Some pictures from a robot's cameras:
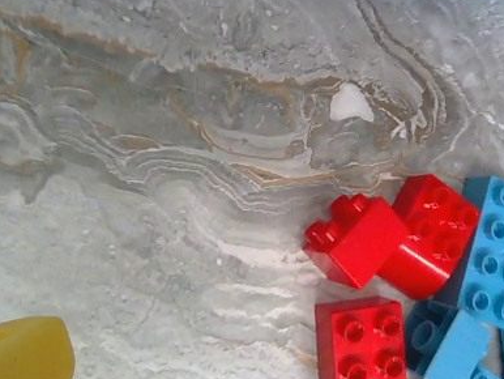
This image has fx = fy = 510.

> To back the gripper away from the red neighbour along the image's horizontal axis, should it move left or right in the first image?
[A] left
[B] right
[A]
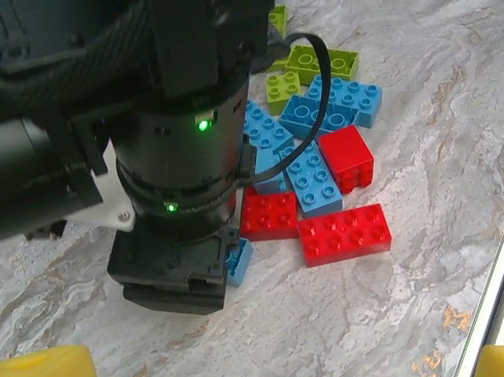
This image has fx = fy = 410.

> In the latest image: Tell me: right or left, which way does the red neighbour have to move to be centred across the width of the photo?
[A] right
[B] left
[B]
